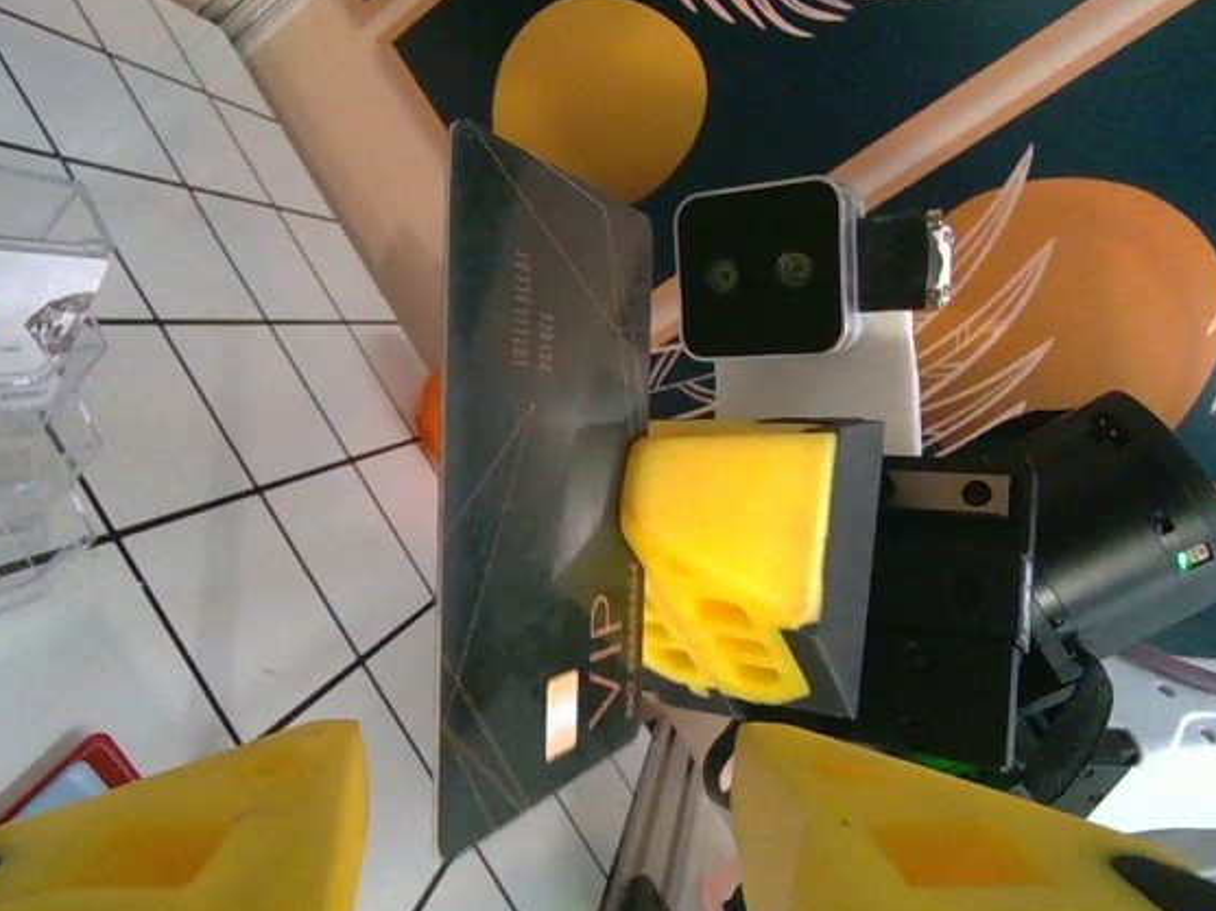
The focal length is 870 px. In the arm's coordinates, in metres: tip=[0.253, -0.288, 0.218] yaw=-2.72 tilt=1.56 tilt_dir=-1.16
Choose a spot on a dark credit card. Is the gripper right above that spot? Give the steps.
Dark credit card: at (549, 254)
Spot straight below the gripper: (459, 810)
Offset right in the picture ≈ -0.035 m (measured in the arm's xy plane; from this camera angle, the point appears right of the landing spot)
Offset up in the picture ≈ 0.045 m
Picture right, in the arm's axes = (cos(yaw), sin(yaw)) = (cos(-2.72), sin(-2.72)) = (-0.912, -0.409)
Picture up, in the arm's axes = (-sin(yaw), cos(yaw)) = (0.409, -0.912)
Move = offset right × picture right + offset up × picture up = -0.035 × (-0.912, -0.409) + 0.045 × (0.409, -0.912) = (0.050, -0.027) m
Target = tip + move = (0.253, -0.288) + (0.050, -0.027) = (0.303, -0.315) m
Distance to move = √(0.050² + (-0.027)²) = 0.057 m
Lined up (within 0.02 m)? 0.057 ≥ 0.02, so no
